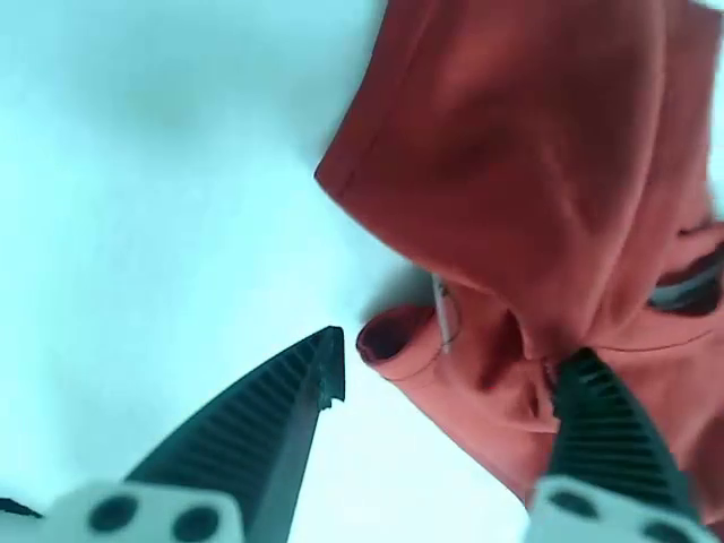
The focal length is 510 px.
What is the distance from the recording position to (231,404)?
100mm

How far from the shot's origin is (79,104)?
0.165 m

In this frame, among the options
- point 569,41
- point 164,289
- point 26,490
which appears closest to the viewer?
point 569,41

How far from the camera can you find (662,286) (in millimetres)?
177

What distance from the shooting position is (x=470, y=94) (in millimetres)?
161

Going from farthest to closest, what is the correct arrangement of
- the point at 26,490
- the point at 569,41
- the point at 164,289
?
1. the point at 26,490
2. the point at 164,289
3. the point at 569,41

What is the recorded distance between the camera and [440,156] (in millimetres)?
165

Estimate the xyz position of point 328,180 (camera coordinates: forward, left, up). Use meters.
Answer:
(0.173, 0.015, 0.031)

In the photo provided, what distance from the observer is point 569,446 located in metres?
0.095

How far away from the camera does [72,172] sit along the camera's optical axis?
0.174 metres

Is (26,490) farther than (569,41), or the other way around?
(26,490)

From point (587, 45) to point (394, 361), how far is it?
121 millimetres

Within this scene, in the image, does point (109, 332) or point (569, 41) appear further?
point (109, 332)

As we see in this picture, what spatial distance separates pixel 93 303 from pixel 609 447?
0.182 meters

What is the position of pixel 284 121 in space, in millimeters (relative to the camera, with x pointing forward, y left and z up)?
(167, 29, 49)

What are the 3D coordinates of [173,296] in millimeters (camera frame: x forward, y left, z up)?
(194, 75, -9)

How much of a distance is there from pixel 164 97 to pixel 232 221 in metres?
0.045

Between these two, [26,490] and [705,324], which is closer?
[705,324]

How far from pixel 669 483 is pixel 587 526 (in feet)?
0.066

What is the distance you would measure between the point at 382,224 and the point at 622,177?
0.240 feet

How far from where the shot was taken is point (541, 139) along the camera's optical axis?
5.98 inches

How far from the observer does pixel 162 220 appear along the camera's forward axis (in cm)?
18.2

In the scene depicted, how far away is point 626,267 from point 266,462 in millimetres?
131
